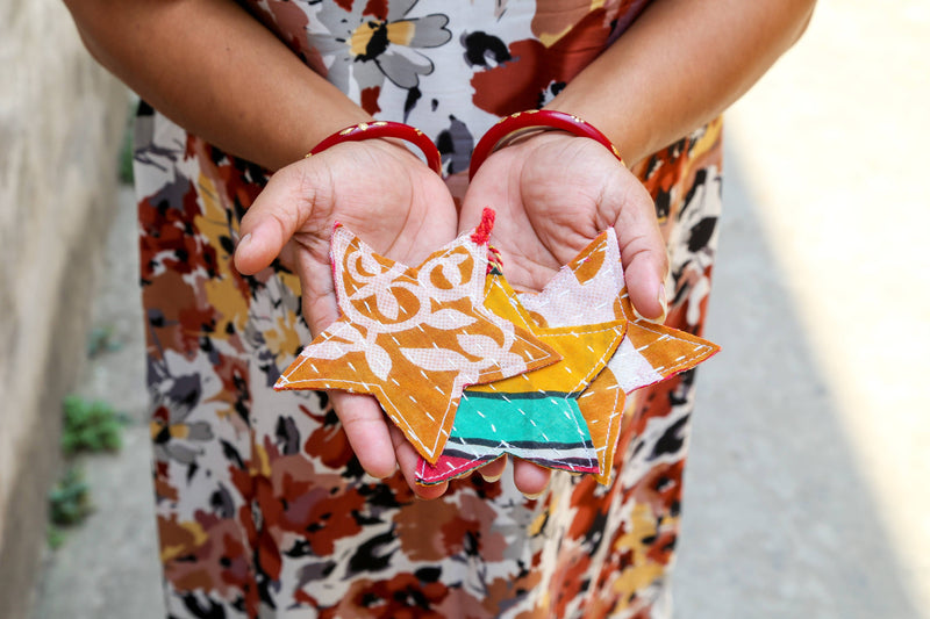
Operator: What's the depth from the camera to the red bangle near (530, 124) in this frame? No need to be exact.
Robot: ~59 centimeters
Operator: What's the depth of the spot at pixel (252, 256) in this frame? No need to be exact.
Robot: ~52 centimeters
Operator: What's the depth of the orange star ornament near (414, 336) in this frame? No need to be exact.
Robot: ~58 centimeters
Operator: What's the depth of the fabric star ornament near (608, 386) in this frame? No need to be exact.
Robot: ~56 centimeters
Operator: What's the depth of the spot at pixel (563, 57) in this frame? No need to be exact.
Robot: ~61 centimeters
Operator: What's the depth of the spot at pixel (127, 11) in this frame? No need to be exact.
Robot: ~58 centimeters
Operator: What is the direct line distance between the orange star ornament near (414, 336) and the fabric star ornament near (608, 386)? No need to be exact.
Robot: ~9 centimeters
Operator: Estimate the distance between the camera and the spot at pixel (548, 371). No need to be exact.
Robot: ~57 centimeters
